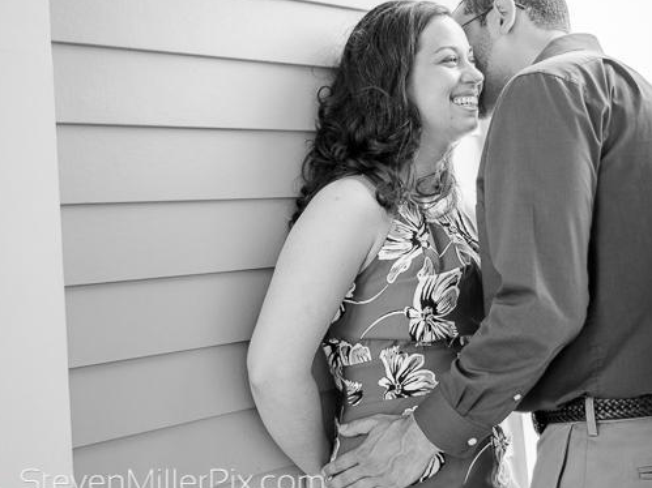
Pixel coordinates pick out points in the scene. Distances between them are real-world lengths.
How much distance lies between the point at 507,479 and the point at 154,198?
0.96 m

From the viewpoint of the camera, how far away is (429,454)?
156 cm

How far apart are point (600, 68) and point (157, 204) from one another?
2.83ft

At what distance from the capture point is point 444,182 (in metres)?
1.88

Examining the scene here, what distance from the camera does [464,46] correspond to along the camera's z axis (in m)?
1.82

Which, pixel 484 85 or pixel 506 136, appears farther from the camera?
pixel 484 85

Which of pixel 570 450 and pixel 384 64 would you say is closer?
pixel 570 450

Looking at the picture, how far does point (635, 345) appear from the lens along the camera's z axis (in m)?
1.42

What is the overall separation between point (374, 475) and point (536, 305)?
1.60 feet

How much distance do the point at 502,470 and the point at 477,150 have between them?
870 mm

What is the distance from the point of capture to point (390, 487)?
160cm

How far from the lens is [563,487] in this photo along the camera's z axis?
146cm

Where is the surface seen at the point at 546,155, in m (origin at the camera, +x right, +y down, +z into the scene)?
(0.38, -0.15, 1.41)

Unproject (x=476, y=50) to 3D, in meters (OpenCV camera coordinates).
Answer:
(0.35, -0.45, 1.89)

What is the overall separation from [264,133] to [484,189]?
509 millimetres

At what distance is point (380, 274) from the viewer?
5.42 ft

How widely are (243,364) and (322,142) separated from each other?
0.52m

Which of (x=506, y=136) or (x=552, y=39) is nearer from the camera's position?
(x=506, y=136)

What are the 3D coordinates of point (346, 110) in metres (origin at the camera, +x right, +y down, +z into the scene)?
(0.05, -0.29, 1.80)

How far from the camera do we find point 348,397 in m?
1.71

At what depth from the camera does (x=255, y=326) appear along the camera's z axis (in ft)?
5.52
